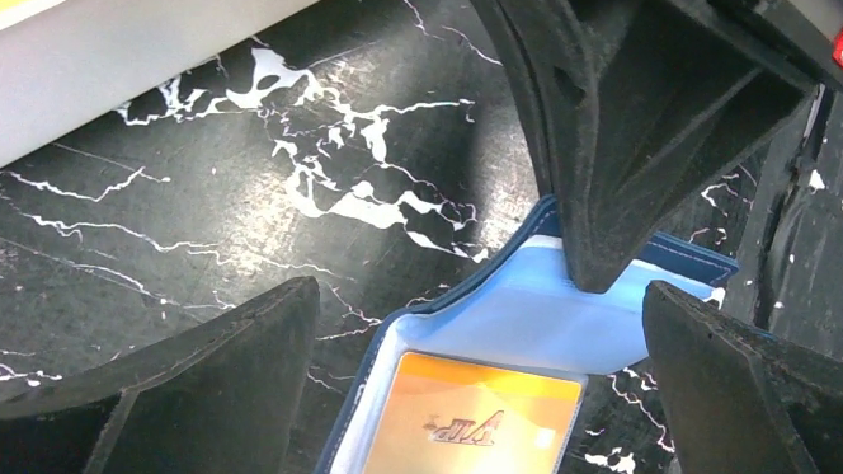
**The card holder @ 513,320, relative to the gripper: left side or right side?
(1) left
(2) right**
(2)

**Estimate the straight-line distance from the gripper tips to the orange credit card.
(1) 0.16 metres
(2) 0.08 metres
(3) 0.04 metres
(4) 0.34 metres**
(2)

